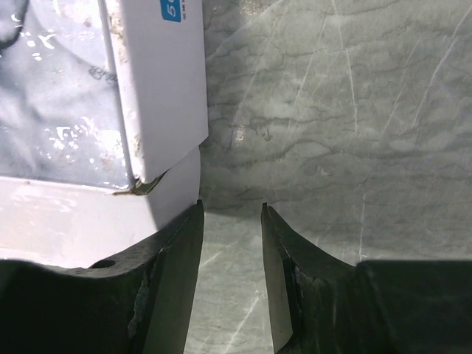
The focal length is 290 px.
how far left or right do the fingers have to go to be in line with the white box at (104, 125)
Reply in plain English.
The lateral shift required before the jaws line up with the white box at (104, 125) is 1.5 inches to the left.

